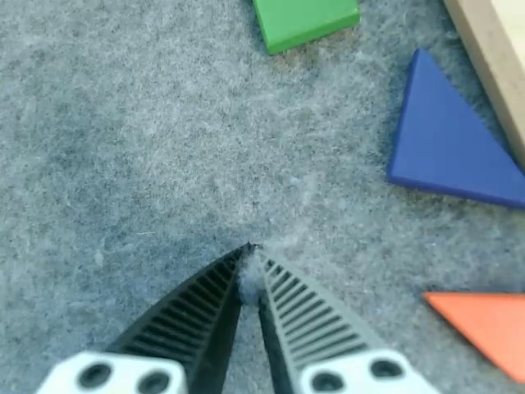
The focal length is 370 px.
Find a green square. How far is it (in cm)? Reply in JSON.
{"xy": [303, 21], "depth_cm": 13.2}
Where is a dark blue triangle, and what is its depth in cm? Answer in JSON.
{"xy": [446, 147], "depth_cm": 11.8}
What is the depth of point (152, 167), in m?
0.145
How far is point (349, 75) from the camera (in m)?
0.135
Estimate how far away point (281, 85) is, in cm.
13.9
